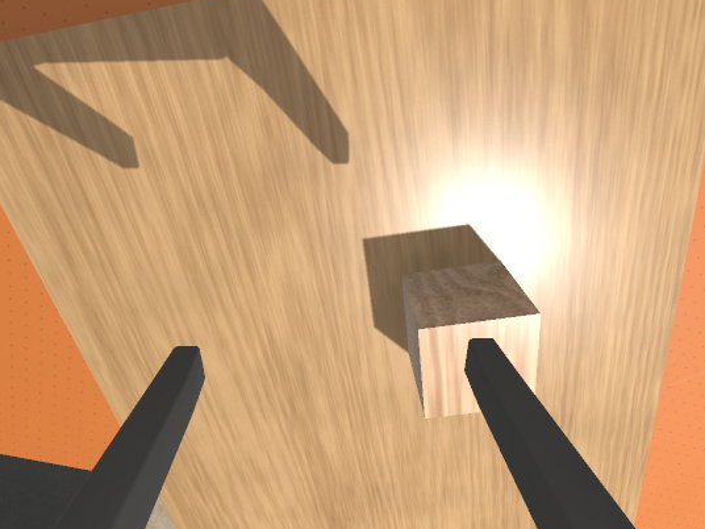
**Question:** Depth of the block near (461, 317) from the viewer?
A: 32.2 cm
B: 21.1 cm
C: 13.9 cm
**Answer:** B

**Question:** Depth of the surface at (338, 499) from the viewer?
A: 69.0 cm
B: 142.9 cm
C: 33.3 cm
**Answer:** C

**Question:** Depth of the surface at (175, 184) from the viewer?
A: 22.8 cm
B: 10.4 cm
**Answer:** A

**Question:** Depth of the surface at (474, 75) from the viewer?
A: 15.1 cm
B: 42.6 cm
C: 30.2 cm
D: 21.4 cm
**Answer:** D

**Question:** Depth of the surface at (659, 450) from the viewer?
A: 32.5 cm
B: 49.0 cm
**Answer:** A

